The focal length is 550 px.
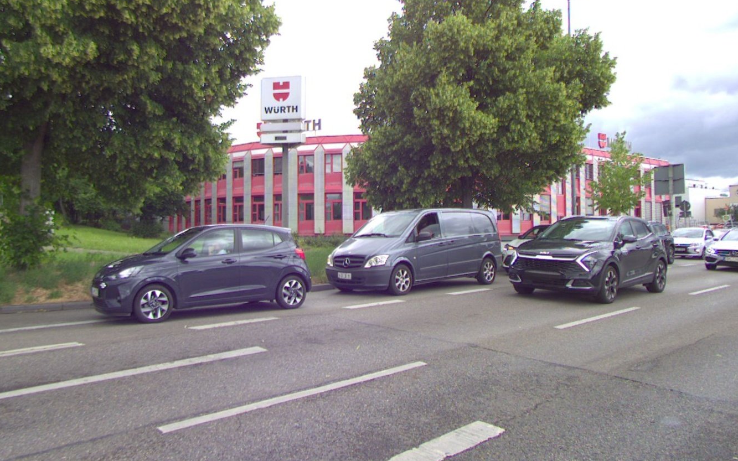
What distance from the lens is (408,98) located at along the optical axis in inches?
760

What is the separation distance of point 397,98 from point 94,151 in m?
10.9

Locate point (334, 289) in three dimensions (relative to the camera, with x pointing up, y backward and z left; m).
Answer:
(-1.31, -12.85, 0.83)

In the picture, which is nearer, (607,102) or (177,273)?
(177,273)

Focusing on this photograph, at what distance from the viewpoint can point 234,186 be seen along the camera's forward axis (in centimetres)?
4351

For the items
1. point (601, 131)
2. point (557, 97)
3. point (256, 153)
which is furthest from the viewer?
point (601, 131)

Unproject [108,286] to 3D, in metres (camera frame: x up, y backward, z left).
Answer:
(-0.81, -7.82, 3.87)

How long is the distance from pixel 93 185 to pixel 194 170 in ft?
11.5

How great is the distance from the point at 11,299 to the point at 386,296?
696 cm

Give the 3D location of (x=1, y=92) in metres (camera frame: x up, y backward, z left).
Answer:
(2.54, -9.75, 7.03)

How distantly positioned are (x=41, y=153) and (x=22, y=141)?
0.83 m

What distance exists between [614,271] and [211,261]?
741 centimetres

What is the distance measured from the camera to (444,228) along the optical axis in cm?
1278

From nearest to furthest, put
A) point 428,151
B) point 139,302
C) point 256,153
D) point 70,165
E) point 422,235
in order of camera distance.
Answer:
point 139,302
point 422,235
point 70,165
point 428,151
point 256,153

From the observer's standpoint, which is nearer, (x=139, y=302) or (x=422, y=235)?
(x=139, y=302)

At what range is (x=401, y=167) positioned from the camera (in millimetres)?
18644

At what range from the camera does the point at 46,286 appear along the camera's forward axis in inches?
411

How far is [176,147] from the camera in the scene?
11505 millimetres

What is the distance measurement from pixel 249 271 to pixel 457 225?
5812 millimetres

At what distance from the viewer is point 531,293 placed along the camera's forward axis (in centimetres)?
1150

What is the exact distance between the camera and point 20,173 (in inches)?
449

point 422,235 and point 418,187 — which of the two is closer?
point 422,235

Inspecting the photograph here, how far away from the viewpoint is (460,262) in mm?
13011
